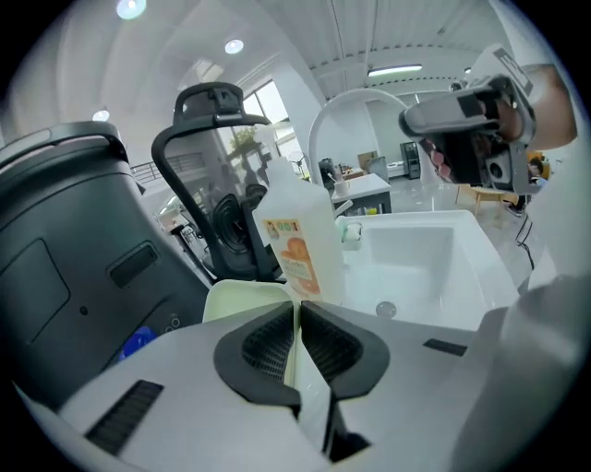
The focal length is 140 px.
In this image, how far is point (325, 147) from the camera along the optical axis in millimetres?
4145

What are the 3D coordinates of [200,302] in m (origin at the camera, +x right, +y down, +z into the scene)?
(-0.265, 0.191, 0.322)

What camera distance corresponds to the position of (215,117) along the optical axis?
33.8cm

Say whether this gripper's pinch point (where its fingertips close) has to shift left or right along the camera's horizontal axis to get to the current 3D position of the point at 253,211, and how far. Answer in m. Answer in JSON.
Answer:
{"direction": "left", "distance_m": 0.180}

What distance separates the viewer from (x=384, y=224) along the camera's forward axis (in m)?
0.401

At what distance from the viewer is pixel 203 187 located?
1.409ft

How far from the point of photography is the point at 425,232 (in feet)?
1.036

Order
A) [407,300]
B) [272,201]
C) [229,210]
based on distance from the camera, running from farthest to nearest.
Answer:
1. [229,210]
2. [407,300]
3. [272,201]

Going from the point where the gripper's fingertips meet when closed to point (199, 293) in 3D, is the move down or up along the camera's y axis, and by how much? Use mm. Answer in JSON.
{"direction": "down", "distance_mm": 113}

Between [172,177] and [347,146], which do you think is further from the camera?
[347,146]

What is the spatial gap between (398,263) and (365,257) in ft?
0.382

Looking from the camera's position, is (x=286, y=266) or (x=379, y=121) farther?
(x=379, y=121)

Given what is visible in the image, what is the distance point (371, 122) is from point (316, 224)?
4.802 metres

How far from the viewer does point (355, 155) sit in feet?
12.871

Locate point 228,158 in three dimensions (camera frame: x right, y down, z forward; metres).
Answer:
(-0.257, -0.293, 0.462)

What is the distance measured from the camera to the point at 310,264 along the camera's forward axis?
183mm

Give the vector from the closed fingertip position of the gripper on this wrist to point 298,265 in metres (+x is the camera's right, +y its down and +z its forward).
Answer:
(-0.004, -0.010, 0.086)

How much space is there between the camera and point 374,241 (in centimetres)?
42.0

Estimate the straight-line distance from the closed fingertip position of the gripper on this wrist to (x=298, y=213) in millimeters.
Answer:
90

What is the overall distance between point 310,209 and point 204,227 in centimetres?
48.9

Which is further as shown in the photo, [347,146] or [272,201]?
[347,146]

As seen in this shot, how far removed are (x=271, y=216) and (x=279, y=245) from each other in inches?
1.77

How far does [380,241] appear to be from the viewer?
16.07 inches

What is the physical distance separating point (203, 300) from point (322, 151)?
16.622ft

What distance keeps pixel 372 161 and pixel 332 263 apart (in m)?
4.075

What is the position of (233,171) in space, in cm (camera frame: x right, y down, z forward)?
(-25.0, -25.5, 50.0)

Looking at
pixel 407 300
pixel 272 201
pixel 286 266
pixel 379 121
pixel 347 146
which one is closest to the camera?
pixel 272 201
